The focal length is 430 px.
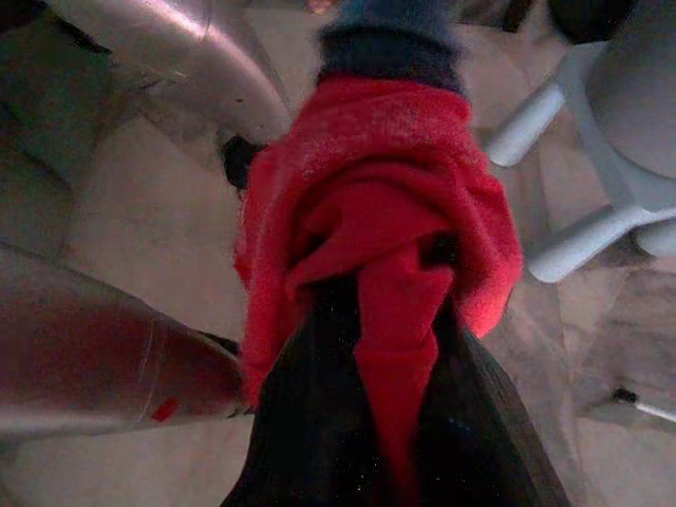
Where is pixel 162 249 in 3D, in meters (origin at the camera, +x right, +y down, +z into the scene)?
(-0.351, 0.002, 0.844)

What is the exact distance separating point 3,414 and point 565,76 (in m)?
0.767

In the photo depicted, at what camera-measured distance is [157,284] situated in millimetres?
826

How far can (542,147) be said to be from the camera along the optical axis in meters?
0.907

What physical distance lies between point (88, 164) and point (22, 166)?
11.9 cm

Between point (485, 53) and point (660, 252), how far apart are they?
0.557 meters

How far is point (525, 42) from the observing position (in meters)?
0.975

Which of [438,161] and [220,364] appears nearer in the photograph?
[438,161]

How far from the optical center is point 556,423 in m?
0.741

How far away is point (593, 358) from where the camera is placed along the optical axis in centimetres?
77.7

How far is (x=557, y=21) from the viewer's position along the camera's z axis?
3.261 ft

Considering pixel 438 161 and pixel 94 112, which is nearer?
pixel 438 161

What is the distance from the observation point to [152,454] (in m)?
0.726

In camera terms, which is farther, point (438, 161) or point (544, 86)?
point (544, 86)

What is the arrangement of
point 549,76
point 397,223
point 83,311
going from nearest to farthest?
point 397,223 → point 83,311 → point 549,76

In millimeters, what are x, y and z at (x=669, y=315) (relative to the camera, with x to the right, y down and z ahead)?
(628, 126, 807)

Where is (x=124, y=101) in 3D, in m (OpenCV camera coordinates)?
(-0.468, -0.320, 0.922)

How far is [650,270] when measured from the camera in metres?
0.833

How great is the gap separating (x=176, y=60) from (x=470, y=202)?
0.999 feet

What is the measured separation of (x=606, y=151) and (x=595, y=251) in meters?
0.181

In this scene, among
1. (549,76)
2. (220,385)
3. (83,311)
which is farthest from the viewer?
(549,76)

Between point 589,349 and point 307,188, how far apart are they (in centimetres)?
86.8

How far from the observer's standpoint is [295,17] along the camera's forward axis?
979 millimetres
